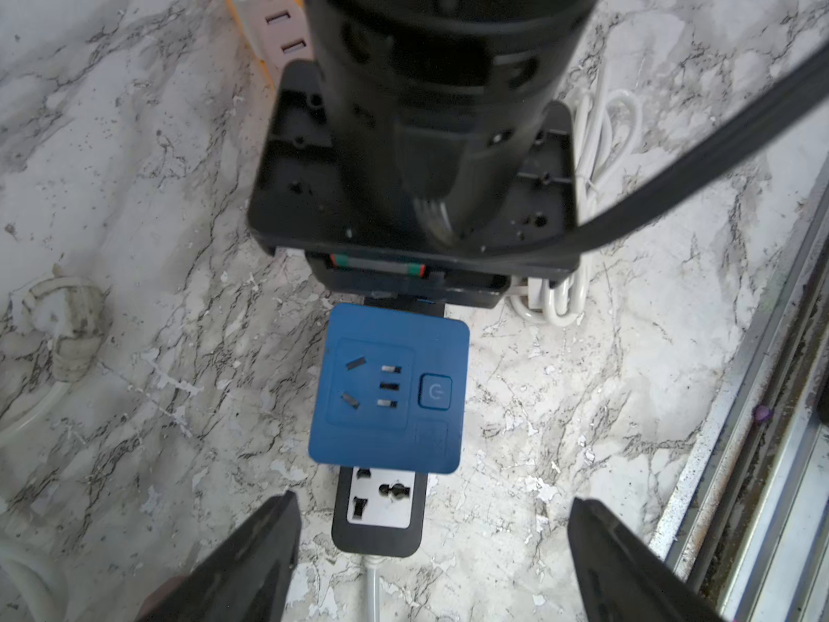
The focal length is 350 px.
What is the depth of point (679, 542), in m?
0.233
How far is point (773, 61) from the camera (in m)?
0.303
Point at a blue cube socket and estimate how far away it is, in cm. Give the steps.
Location: (392, 383)
Edges: (319, 381), (464, 400)
Size in the image = sqrt((464 - 319)**2 + (400 - 381)**2) = 146 px
Real size ~ 5.7 cm
Distance from the camera = focal length * real size / size in the image = 350 * 5.7 / 146 = 13.7 cm
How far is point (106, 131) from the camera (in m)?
0.246
